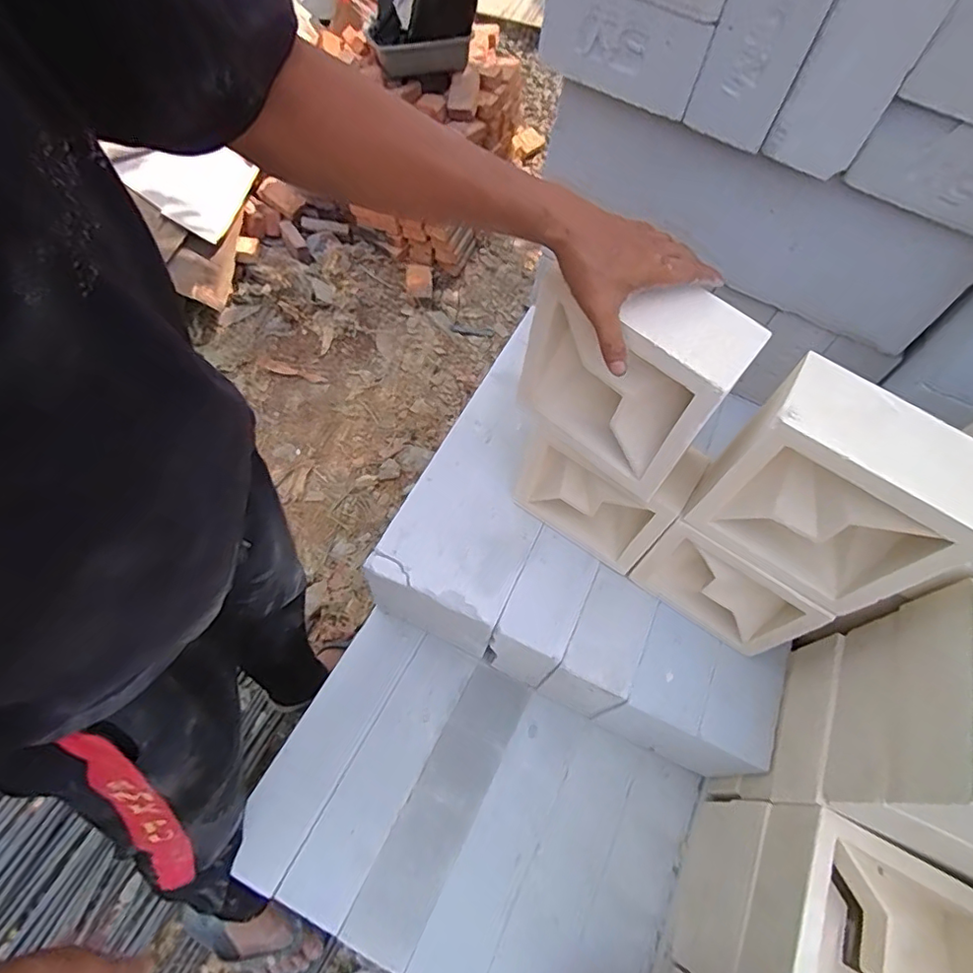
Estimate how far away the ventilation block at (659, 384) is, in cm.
57.7
